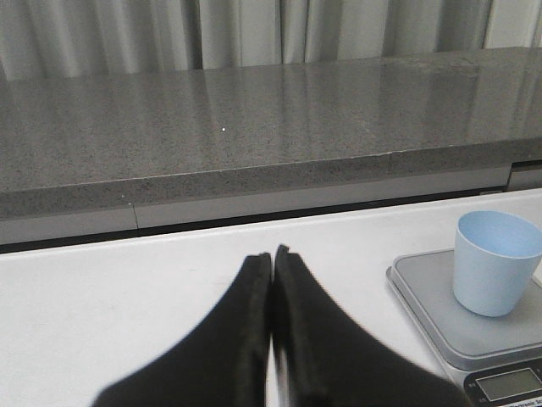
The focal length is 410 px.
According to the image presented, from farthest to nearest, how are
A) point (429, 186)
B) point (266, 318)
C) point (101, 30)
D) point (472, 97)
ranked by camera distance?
1. point (101, 30)
2. point (472, 97)
3. point (429, 186)
4. point (266, 318)

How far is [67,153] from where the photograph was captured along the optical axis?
0.637m

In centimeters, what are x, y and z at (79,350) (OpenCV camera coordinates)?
(-19.9, 17.1, 43.3)

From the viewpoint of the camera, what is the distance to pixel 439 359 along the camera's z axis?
392mm

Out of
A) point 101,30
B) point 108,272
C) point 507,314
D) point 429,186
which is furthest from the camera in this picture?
point 101,30

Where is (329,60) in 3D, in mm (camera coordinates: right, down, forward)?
(165, -353, 1185)

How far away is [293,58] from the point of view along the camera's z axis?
1.149m

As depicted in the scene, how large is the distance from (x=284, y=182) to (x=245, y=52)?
648 millimetres

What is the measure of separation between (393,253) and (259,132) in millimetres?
291

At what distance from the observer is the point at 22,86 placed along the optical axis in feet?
3.301

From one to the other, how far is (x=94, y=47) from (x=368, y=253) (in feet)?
2.963

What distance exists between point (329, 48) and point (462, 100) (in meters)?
0.493

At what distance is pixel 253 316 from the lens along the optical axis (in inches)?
3.31

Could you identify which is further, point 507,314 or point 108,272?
point 108,272

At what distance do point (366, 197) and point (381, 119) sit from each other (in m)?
0.163

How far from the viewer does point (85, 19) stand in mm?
1044

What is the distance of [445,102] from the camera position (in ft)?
2.635

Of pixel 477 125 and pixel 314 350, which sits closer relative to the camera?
pixel 314 350

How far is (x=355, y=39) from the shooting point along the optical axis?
1.194 metres

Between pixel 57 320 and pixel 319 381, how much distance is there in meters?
0.492

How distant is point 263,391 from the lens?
78 mm

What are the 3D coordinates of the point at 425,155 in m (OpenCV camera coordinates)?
(0.228, -0.043, 0.619)

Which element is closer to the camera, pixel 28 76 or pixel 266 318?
pixel 266 318
